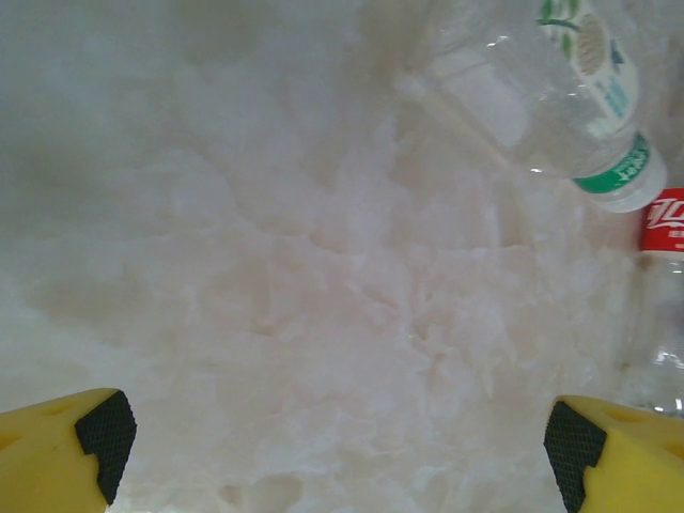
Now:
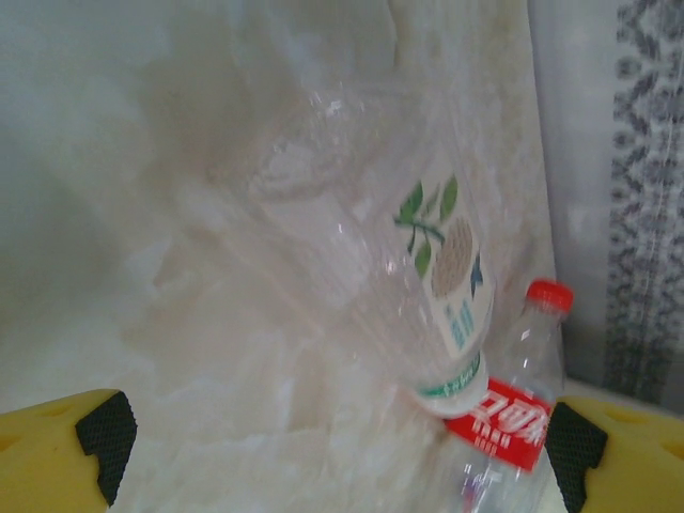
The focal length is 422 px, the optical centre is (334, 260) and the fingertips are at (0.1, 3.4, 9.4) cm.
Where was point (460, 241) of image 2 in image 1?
[592, 32]
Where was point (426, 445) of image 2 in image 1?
[628, 271]
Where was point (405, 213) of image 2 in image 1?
[543, 14]
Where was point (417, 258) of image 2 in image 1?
[561, 45]
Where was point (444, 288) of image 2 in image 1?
[589, 67]
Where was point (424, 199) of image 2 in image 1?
[555, 5]
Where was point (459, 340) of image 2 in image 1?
[616, 111]
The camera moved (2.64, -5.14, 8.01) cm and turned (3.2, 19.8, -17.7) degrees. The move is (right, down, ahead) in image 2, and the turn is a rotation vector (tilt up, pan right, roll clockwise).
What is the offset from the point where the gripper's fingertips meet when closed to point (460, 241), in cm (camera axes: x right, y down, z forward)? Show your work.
In image 1: (592, 32)
Lens distortion: small
With the camera's turn undone = (592, 32) rotated by (-3.2, -19.8, 17.7) degrees = (461, 145)
Disparity in y = 145 − 241 = -96 px
Pixels from centre = 145 − 260 = -115 px
Depth = (focal length × move down − pixels from centre × move ahead) / disparity = (422 × (-5.14) − (-115) × 8.01) / (-96) = (-2169.08 − (-921.15)) / (-96) = -1247.93 / (-96) = 13.0 cm
Right of the camera = (x − centre x) × depth / focal length = (460 − 334) × 13.0 / 422 = 3.9 cm
Down from the camera = (y − centre y) × depth / focal length = (241 − 260) × 13.0 / 422 = -0.6 cm
Offset = (right, down, depth) − fingertips = (3.9, -0.6, 13.0) − (0.1, 3.4, 9.4) = (3.8, -4.0, 3.6) cm
If I closed now, would that point be between the fingertips? no
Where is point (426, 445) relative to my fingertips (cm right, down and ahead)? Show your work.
In image 1: (628, 271)
Lens distortion: small
With the camera's turn undone = (628, 271) rotated by (-3.2, -19.8, 17.7) degrees = (433, 347)
Disparity in y = 347 − 445 = -98 px
Pixels from centre = 347 − 260 = 87 px
Depth = (focal length × move down − pixels from centre × move ahead) / disparity = (422 × (-5.14) − 87 × 8.01) / (-98) = (-2169.08 − 696.87) / (-98) = -2865.95 / (-98) = 29.2 cm
Right of the camera ≈ 6.5 cm
Down from the camera ≈ 13.0 cm
Offset = (right, down, depth) − fingertips = (6.5, 13.0, 29.2) − (0.1, 3.4, 9.4) = (6.4, 9.6, 19.8) cm
If I closed now, would that point be between the fingertips? no
